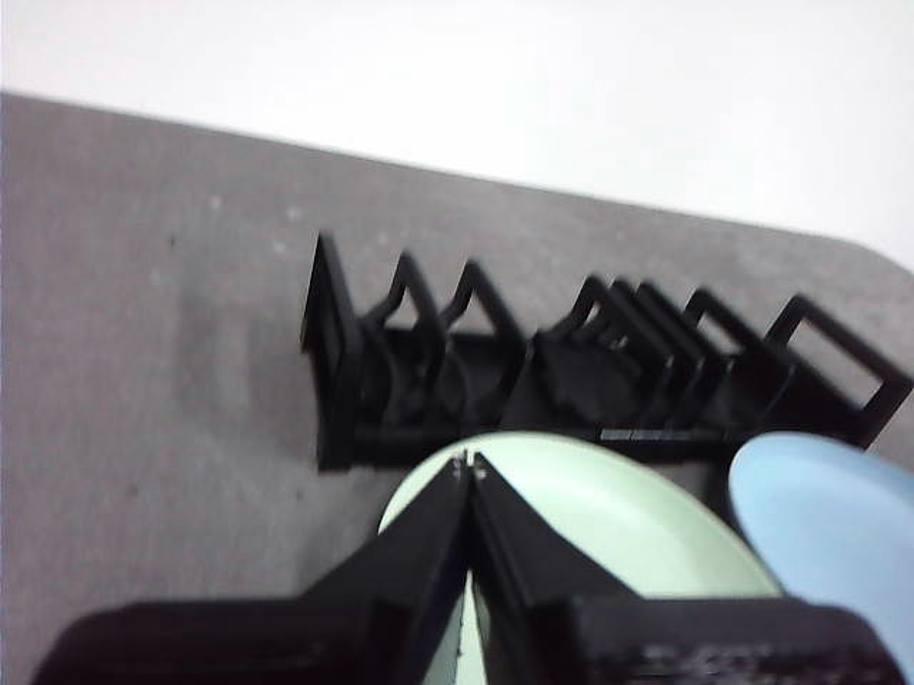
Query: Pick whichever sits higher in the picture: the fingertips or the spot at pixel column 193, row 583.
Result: The fingertips
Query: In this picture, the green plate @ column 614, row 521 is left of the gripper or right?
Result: Right
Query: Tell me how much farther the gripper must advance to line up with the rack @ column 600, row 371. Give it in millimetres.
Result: 297 millimetres
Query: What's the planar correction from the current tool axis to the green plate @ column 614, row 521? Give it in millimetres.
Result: 82 millimetres to the right, 148 millimetres down
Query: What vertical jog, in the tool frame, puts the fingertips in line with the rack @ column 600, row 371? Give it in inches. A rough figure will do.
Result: 4 inches down
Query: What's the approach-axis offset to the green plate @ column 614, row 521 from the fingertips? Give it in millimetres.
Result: 190 millimetres
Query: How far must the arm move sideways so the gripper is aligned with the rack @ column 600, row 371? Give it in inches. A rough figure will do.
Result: 4 inches to the right
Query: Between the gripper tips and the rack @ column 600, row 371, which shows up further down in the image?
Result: The gripper tips
